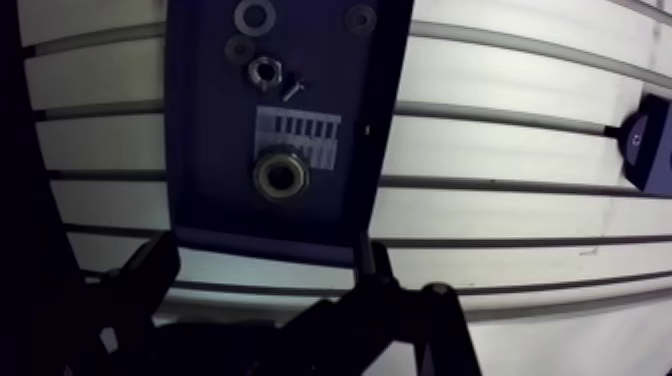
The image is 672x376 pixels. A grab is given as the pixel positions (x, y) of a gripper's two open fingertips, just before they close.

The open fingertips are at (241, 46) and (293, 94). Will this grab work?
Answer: Yes

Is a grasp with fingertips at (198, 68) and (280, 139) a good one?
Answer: No

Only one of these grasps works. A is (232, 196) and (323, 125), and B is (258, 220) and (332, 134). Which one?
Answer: A

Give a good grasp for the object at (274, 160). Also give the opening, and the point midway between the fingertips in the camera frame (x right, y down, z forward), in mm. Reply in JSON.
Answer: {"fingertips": [[236, 159], [328, 184]], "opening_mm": 60, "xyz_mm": [-31, -16, 237]}

